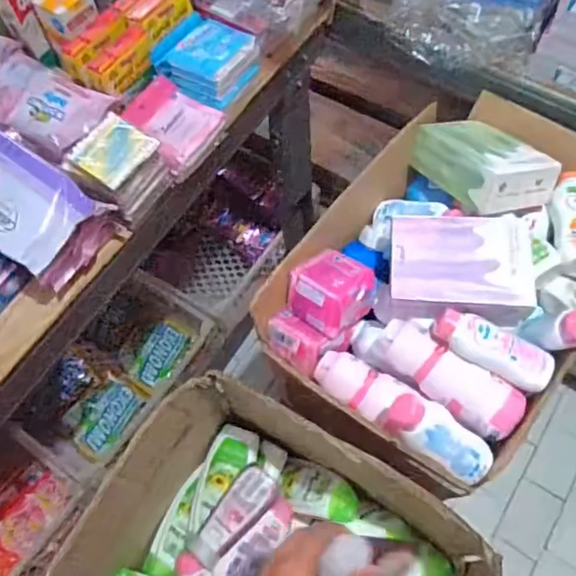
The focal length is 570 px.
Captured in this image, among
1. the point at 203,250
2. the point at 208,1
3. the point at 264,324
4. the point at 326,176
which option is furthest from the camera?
the point at 203,250

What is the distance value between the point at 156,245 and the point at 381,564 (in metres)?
0.981

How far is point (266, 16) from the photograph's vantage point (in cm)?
68.6

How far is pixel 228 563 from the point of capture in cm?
71.4

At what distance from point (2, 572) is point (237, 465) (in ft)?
2.084

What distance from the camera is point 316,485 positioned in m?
0.734

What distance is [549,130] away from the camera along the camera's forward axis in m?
0.755

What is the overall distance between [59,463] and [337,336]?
0.758m

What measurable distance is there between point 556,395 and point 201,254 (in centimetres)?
89.7

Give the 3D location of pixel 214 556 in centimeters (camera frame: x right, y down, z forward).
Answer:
(-9.2, 33.4, 71.1)

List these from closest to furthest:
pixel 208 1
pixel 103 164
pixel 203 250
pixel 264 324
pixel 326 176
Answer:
pixel 103 164, pixel 264 324, pixel 208 1, pixel 326 176, pixel 203 250

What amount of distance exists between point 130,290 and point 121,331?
0.098 metres

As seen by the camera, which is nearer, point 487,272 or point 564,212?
point 487,272

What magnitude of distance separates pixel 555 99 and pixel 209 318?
0.746 meters

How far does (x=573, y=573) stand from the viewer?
3.928ft

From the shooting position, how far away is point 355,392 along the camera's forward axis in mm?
628

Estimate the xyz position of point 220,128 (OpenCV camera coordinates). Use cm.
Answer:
(-8.3, -19.7, 69.3)

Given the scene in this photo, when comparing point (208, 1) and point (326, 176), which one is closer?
point (208, 1)

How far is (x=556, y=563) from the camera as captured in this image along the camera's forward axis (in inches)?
47.22

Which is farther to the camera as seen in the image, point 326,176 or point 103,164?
point 326,176

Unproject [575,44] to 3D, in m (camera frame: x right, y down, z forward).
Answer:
(0.349, -0.296, 0.687)

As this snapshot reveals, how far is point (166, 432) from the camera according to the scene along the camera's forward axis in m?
0.617

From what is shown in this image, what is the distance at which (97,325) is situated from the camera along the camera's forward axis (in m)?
1.290
